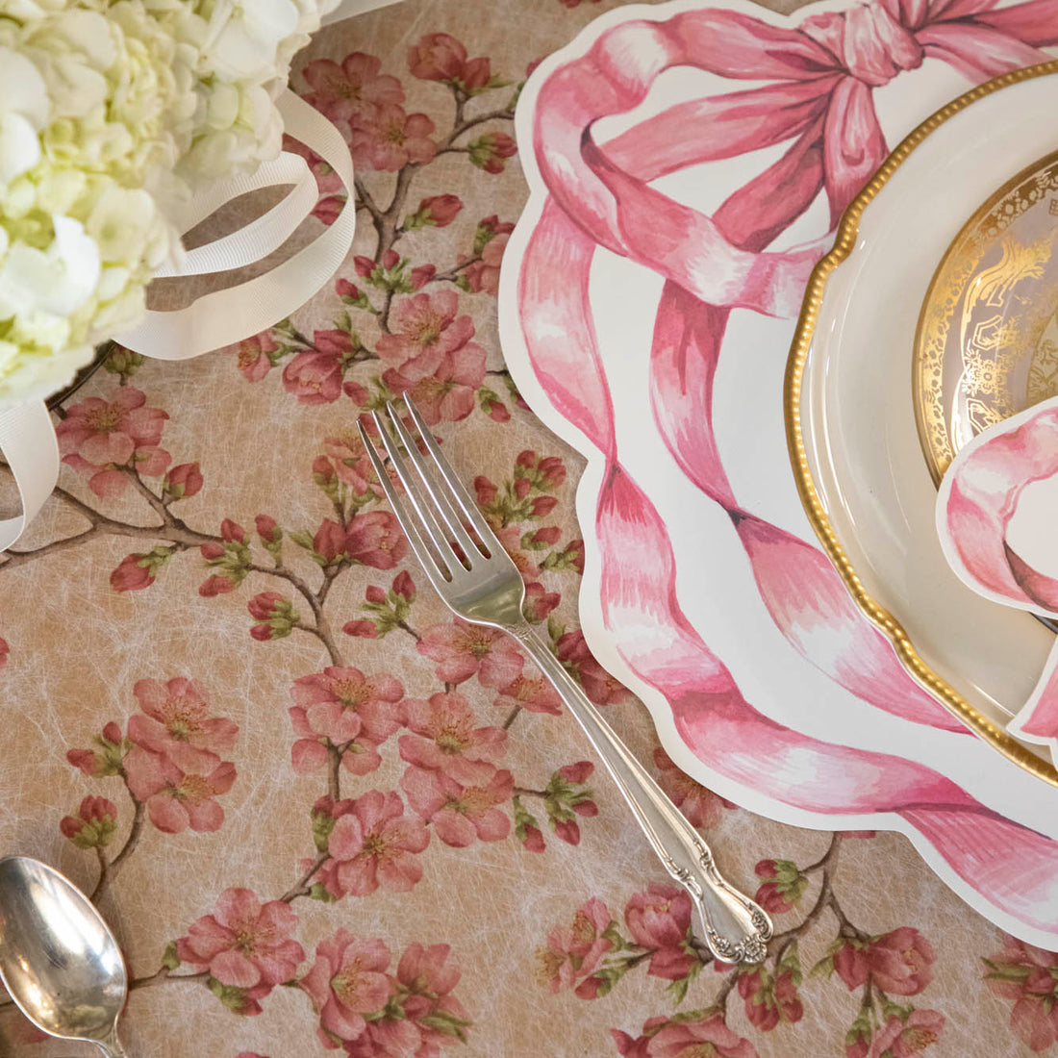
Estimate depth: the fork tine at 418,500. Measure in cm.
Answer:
around 38.7 cm
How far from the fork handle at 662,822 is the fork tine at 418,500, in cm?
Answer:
around 11.0 cm
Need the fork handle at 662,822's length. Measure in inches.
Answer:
around 4.4 in
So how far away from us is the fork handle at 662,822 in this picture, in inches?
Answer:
around 15.1 in
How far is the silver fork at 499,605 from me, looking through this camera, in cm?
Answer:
around 38.8 cm
